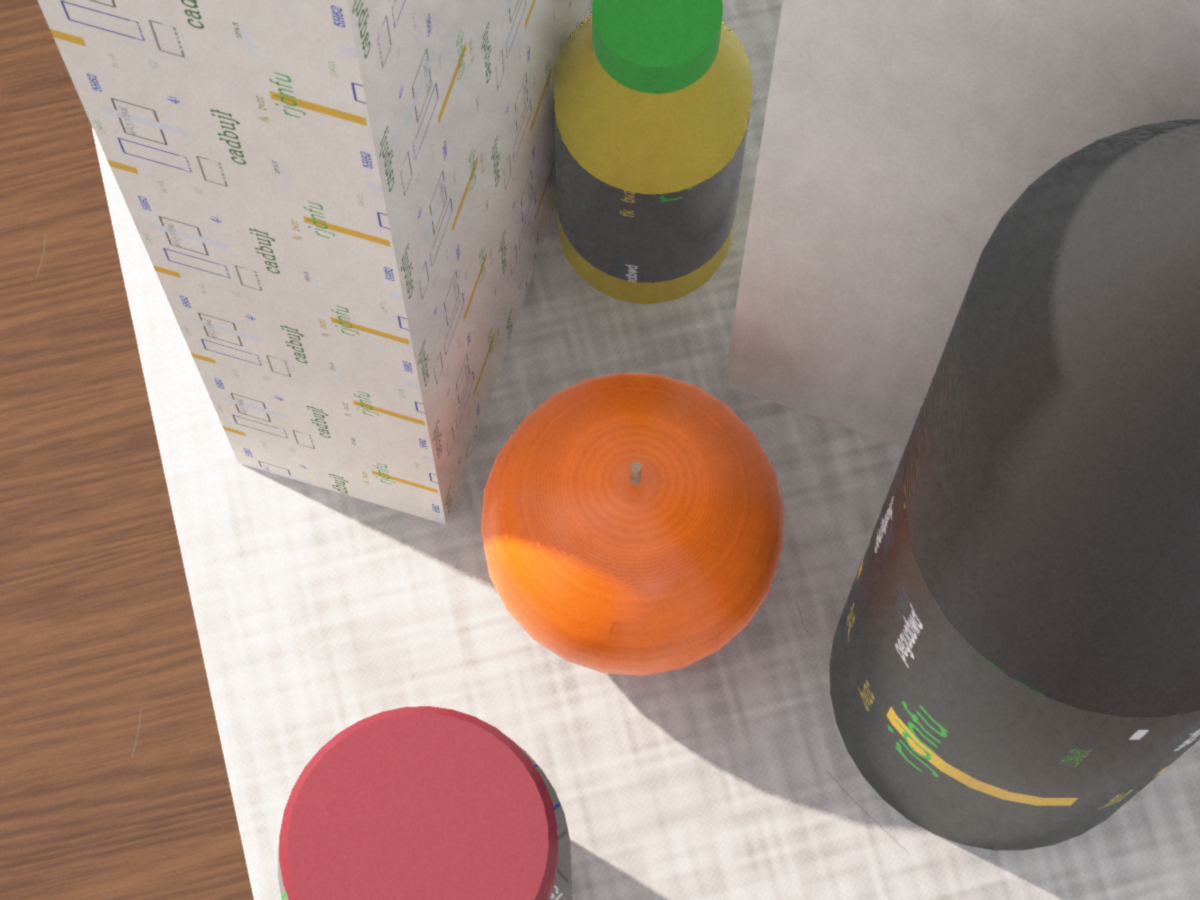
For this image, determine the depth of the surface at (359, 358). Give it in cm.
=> 52.8
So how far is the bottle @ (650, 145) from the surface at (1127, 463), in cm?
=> 22.1
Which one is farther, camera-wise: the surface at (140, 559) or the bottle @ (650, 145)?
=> surface at (140, 559)
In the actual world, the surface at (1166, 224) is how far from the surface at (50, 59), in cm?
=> 129.9
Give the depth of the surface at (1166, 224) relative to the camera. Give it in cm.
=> 35.9
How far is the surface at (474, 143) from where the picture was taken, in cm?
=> 51.3
